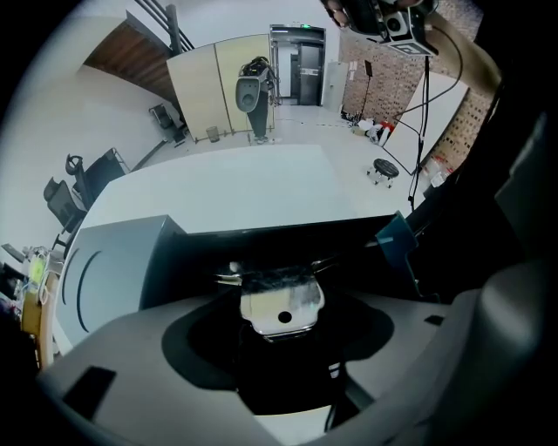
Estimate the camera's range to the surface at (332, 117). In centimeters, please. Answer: 400.9 centimeters
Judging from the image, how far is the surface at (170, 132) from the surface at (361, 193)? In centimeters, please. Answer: 635.3 centimeters
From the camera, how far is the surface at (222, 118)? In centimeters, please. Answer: 288.6 centimeters
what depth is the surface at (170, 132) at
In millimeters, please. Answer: 3572 millimeters
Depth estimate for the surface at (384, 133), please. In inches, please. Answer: 95.8 inches
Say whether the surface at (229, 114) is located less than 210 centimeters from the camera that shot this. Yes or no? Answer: no
